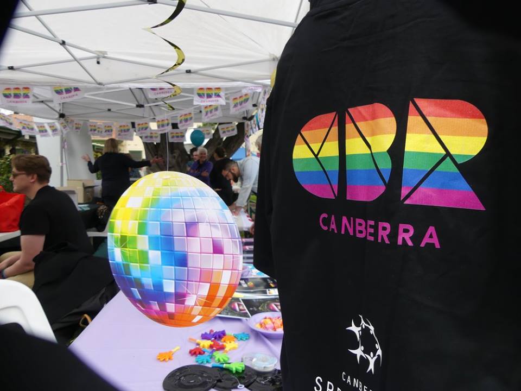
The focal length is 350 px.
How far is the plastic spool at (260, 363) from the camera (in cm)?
121.6
